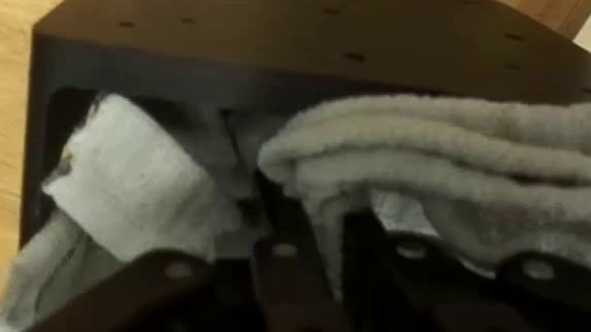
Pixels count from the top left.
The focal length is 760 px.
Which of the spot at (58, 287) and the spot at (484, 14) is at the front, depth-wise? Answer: the spot at (58, 287)
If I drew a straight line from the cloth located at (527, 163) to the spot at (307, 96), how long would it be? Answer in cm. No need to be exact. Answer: about 4 centimetres
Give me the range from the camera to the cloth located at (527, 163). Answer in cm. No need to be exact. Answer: about 14 centimetres
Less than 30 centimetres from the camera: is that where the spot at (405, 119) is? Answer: yes
